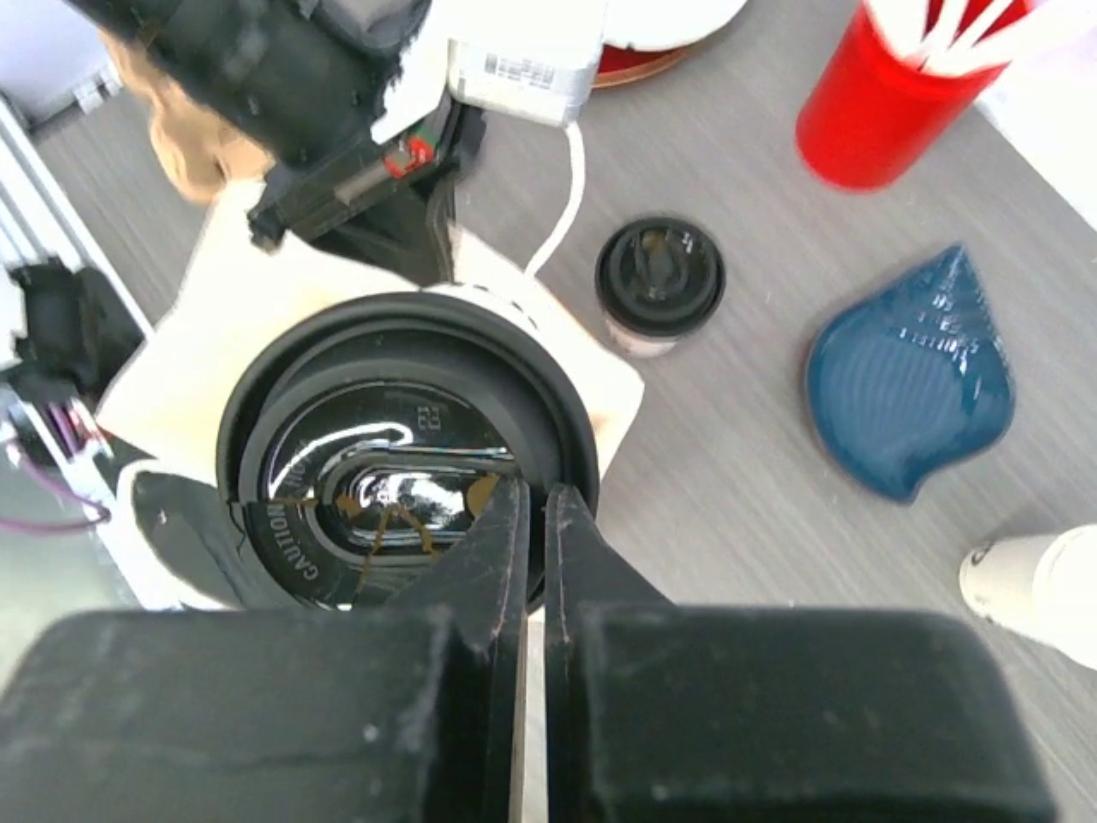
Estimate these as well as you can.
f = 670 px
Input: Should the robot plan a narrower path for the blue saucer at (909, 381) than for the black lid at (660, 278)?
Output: no
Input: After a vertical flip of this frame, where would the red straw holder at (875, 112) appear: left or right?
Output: right
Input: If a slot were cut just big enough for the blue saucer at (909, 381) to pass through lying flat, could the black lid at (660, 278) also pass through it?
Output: yes
